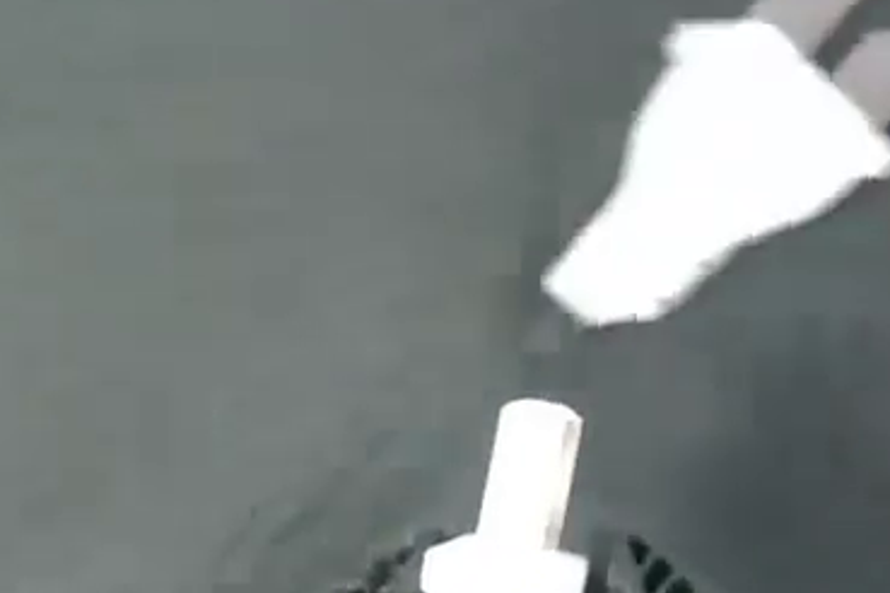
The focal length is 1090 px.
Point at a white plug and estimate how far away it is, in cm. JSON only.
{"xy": [751, 141], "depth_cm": 14.0}
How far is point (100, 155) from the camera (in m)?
0.141
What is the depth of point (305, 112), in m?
0.140
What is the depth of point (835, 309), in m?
0.144
